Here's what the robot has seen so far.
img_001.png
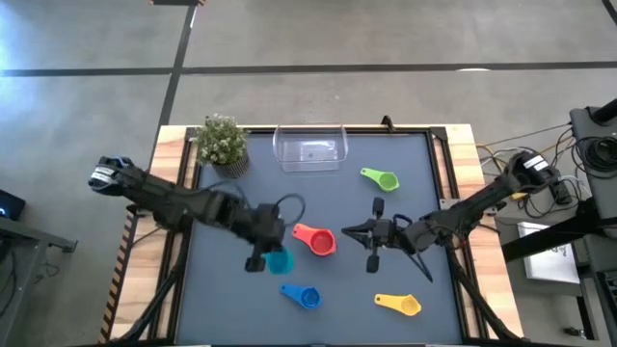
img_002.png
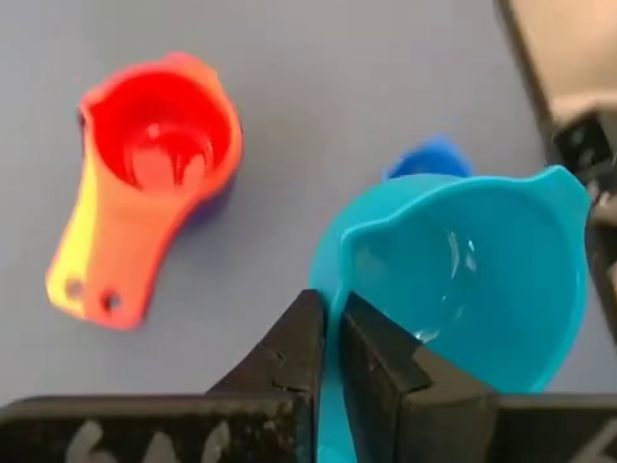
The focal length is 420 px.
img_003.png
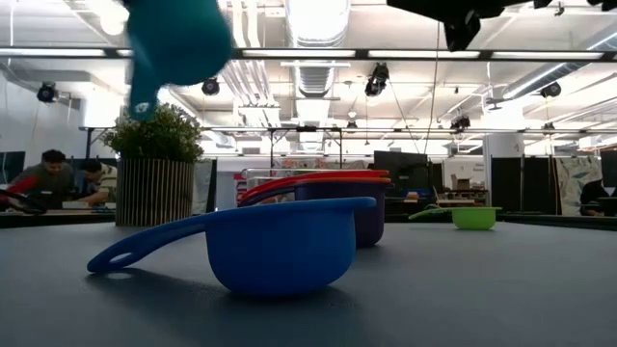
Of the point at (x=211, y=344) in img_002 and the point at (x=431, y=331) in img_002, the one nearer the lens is the point at (x=431, y=331) in img_002.
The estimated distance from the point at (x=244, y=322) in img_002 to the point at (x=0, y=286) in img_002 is 14.8 cm.
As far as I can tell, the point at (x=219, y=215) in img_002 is 27.5 cm from the camera.
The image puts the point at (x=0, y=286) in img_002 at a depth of 23.8 cm.
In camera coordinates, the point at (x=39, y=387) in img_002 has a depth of 23.2 cm.
